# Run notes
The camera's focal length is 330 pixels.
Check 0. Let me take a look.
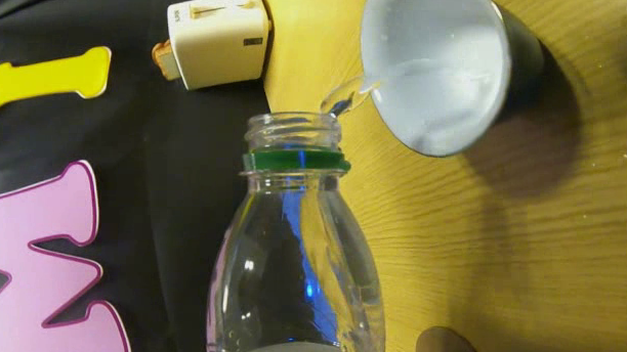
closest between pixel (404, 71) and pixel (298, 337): Pixel (298, 337)
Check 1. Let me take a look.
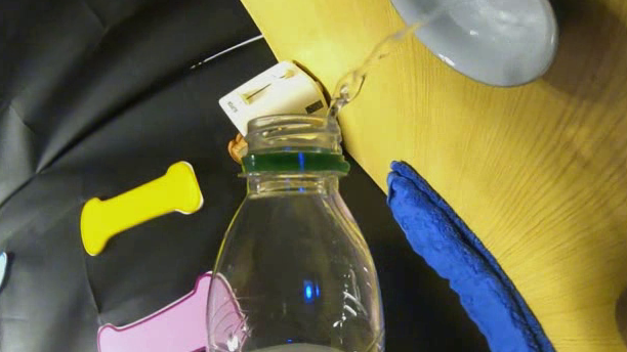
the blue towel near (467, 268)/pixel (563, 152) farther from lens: The blue towel near (467, 268)
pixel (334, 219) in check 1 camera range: 4 in
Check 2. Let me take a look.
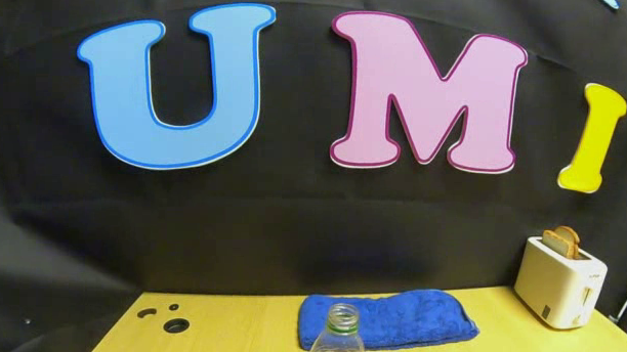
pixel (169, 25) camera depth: 18 in
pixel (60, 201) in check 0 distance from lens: 16 in
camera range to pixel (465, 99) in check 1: 8 in
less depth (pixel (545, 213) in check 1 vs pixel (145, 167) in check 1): Pixel (545, 213) in check 1
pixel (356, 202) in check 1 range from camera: 24 in
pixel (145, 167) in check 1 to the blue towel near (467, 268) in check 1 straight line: 27 in
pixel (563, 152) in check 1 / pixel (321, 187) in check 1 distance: 5 in
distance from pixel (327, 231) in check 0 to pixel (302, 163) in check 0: 1 in
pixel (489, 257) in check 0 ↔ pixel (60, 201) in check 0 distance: 22 in
